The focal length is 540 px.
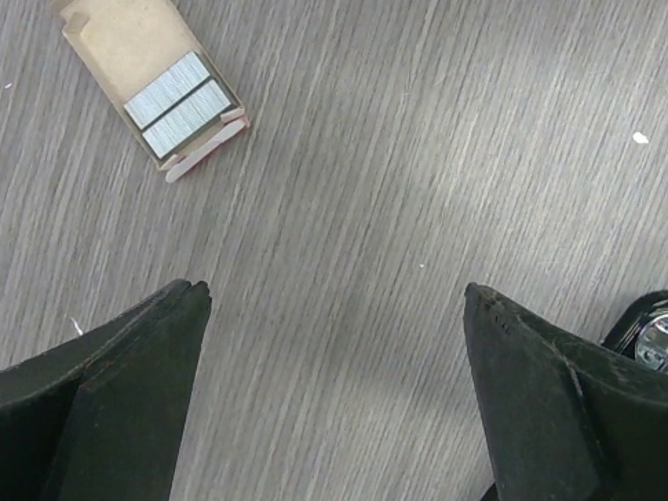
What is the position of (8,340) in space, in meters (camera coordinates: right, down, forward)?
(-0.141, 0.039, 0.237)

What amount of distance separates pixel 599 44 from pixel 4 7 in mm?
237

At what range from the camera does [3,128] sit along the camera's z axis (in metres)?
0.224

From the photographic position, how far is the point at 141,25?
0.697 feet

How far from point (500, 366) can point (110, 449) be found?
0.256ft

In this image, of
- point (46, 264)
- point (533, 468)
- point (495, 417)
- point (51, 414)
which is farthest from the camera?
point (46, 264)

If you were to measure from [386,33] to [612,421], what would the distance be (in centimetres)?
17.2

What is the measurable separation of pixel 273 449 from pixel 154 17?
18.4cm

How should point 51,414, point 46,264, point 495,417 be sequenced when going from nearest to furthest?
point 51,414 → point 495,417 → point 46,264

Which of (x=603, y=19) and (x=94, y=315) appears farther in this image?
(x=94, y=315)

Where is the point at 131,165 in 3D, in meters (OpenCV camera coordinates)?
(-0.083, -0.035, 0.221)

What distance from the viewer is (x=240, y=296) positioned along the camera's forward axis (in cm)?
22.4

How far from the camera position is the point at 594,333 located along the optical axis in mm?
212

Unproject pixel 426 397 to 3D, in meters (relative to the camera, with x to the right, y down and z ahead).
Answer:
(0.038, 0.060, 0.222)

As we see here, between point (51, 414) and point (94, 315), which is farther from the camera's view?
point (94, 315)

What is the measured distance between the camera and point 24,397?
0.237 feet

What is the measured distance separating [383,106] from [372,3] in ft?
0.130

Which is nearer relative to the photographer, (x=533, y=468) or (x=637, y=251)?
(x=533, y=468)

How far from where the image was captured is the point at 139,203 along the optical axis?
223 mm

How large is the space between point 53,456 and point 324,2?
18.4 centimetres

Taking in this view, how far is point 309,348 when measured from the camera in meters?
0.225

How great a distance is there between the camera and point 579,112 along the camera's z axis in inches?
7.94

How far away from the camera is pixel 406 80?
206mm
